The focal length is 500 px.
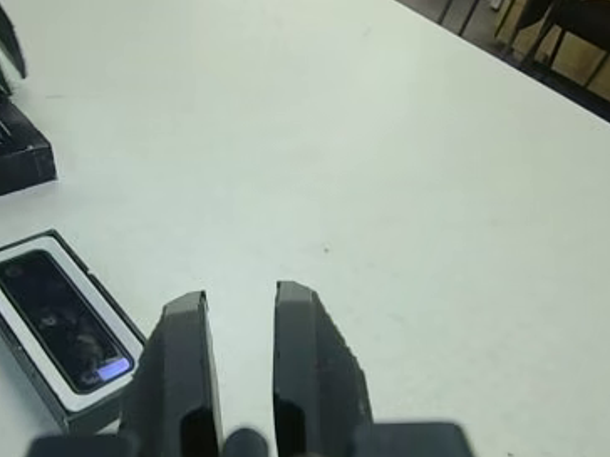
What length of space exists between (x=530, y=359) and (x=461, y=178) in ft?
0.576

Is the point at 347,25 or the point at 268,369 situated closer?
the point at 268,369

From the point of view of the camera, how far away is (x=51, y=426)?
7.91 inches

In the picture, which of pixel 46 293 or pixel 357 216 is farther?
pixel 357 216

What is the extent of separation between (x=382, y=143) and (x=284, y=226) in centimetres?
14.9

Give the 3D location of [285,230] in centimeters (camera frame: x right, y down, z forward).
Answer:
(-1.3, 0.1, 33.6)

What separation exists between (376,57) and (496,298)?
0.329m

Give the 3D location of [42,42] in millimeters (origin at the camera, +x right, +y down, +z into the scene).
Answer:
(-230, -162, 451)

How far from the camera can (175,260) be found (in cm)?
29.4

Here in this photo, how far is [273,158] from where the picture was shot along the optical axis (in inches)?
15.56

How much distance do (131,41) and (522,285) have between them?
0.396m

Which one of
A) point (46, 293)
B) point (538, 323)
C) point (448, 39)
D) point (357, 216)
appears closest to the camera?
point (46, 293)

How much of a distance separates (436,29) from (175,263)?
510 millimetres

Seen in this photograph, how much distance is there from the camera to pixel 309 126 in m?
0.439

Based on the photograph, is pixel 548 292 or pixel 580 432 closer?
pixel 580 432

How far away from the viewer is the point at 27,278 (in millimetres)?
233

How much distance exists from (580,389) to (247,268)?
0.206 meters

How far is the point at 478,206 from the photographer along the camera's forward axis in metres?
0.405

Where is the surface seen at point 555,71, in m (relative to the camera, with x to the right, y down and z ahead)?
(1.180, -0.727, 2.652)

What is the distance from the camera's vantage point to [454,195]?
1.347ft

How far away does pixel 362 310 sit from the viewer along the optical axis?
29.8 centimetres

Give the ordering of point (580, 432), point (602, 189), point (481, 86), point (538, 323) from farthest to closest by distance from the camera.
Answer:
point (481, 86) > point (602, 189) > point (538, 323) > point (580, 432)

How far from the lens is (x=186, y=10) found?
55.9cm
